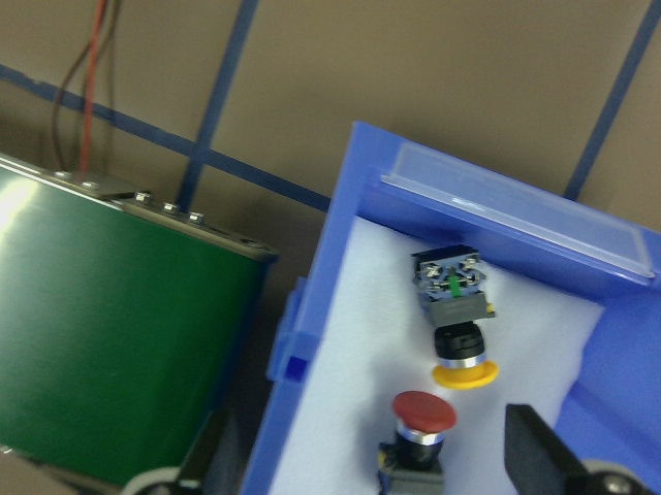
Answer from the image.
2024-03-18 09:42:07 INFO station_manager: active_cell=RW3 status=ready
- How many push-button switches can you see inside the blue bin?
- Two
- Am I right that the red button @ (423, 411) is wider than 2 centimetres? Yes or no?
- yes
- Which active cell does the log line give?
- RW3
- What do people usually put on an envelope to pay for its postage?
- A stamp
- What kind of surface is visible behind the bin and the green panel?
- It is a tan surface crossed by dark blue lines in a grid.
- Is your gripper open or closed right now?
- The gripper is open, with a wide gap between its two dark fingers.
